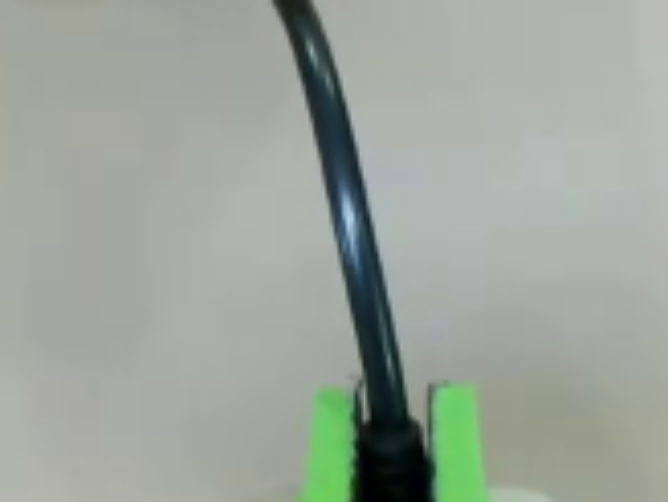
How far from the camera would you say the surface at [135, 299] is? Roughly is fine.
42 cm
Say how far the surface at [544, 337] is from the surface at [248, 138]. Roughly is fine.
16 cm
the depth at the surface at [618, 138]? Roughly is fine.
37 cm
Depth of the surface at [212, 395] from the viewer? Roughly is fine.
41 cm
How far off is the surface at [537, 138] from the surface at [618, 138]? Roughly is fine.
4 cm
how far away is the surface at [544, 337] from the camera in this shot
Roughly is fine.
38 cm
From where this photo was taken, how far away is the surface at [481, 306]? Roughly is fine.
39 cm
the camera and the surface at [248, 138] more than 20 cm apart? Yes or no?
yes
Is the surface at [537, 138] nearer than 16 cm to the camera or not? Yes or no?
no
